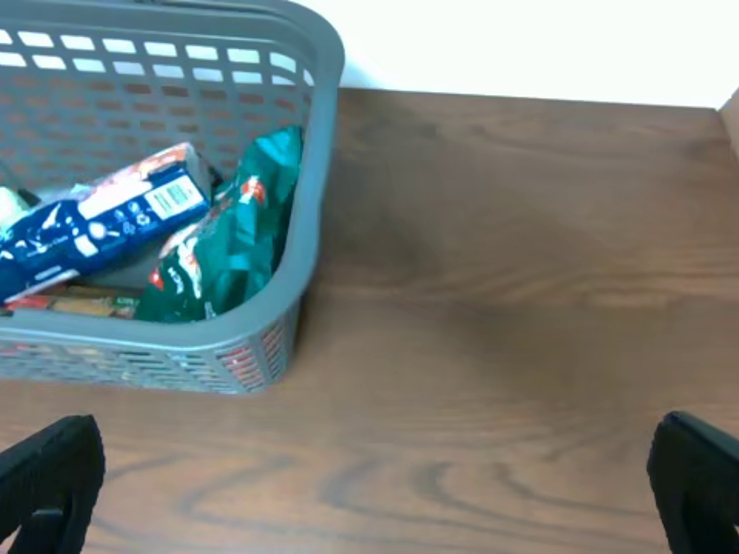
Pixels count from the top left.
The estimated depth of the spot at (673,431) from the camera is 87mm.
The estimated depth of the spot at (99,128) from the camera is 516mm.
The estimated depth of the spot at (108,377) from the camera is 458mm.
The estimated depth of the spot at (662,190) from the camera is 675mm.
The estimated depth of the spot at (578,371) from the camera is 546mm.
The estimated depth of the spot at (482,396) from the camera is 529mm.
